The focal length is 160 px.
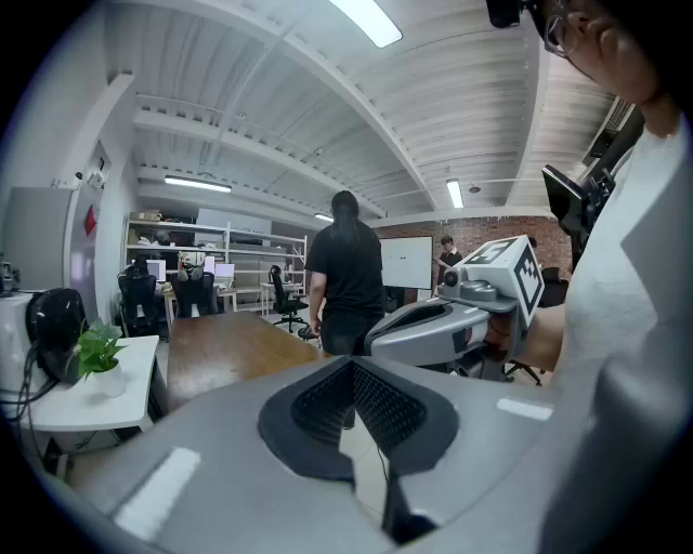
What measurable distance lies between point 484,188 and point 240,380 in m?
4.252

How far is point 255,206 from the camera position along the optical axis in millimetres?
3527

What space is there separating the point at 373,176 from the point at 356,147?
2.832ft

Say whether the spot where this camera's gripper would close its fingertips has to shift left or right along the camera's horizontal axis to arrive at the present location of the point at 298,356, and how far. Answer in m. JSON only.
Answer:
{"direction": "left", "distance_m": 0.230}

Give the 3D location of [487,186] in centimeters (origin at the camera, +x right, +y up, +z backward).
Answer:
(267.7, 176.3, -241.1)

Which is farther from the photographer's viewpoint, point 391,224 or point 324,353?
point 391,224

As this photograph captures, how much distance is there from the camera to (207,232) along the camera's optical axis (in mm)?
2601

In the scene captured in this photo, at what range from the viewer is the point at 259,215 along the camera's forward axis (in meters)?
3.750

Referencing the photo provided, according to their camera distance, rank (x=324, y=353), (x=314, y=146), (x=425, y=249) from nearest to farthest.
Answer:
(x=324, y=353) → (x=314, y=146) → (x=425, y=249)

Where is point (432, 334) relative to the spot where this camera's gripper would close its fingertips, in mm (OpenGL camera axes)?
(57, 8, -8)

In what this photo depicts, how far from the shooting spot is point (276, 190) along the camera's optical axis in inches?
132.97

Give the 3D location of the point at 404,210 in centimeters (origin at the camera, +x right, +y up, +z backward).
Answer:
(151.1, 186.0, -429.4)

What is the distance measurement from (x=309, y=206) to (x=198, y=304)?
3732 mm

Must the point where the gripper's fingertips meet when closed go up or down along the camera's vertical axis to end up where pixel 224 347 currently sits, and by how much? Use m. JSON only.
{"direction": "down", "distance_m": 0.272}

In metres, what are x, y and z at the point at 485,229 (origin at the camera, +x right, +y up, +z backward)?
(2.997, 1.043, -2.974)

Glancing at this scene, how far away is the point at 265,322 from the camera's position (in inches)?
39.22

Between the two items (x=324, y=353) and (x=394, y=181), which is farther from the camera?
(x=394, y=181)

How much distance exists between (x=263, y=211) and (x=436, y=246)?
4.386m

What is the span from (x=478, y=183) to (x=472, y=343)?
371.8 cm

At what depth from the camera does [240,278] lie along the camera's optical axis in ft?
13.936

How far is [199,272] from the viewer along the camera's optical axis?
1380 millimetres

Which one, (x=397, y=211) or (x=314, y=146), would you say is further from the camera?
(x=397, y=211)

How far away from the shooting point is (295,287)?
3.669 meters

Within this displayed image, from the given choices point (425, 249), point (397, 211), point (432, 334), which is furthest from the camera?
point (397, 211)

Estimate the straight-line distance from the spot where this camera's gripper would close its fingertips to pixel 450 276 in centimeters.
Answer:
14.3

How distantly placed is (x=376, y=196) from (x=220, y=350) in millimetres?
3968

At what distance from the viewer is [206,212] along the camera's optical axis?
10.032 feet
